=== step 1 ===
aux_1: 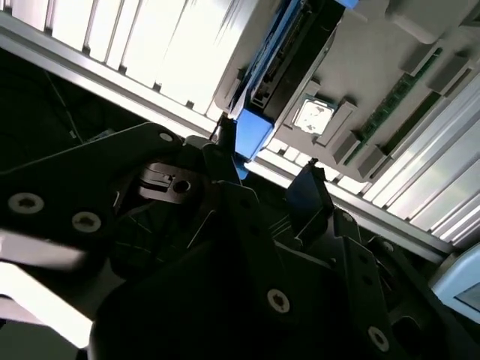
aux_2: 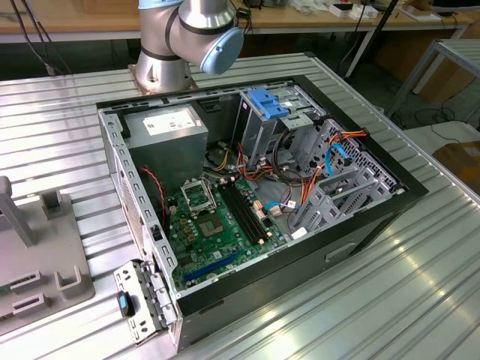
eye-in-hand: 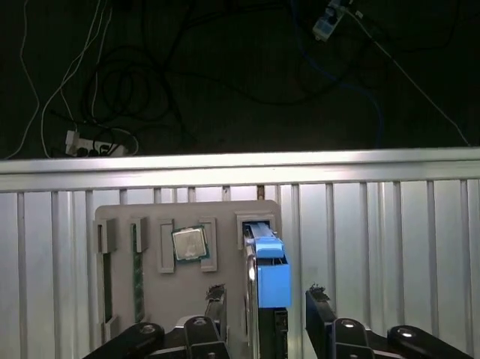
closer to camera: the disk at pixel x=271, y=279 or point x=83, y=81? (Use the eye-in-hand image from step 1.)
the disk at pixel x=271, y=279
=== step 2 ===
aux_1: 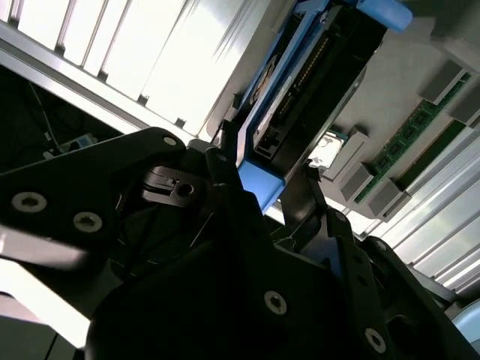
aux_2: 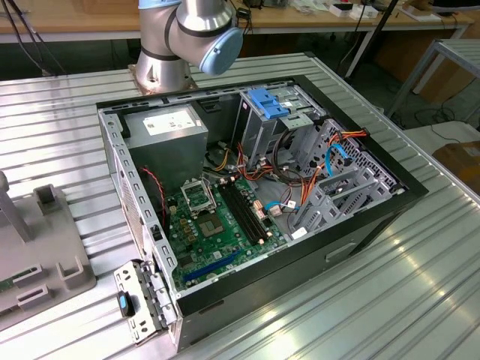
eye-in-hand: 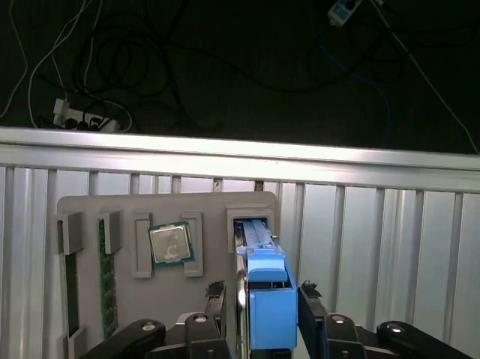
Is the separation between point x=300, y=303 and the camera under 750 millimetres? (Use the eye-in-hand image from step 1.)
yep
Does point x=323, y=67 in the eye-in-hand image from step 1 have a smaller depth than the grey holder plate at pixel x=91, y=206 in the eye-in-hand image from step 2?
nope
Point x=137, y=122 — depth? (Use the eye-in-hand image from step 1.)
1159 millimetres
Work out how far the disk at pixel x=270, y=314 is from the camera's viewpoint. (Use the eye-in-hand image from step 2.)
130 millimetres
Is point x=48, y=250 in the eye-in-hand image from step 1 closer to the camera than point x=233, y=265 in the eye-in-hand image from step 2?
nope
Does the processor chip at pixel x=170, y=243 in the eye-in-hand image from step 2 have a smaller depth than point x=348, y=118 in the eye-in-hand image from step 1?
yep
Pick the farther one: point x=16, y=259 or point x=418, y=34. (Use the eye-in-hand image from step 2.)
point x=418, y=34
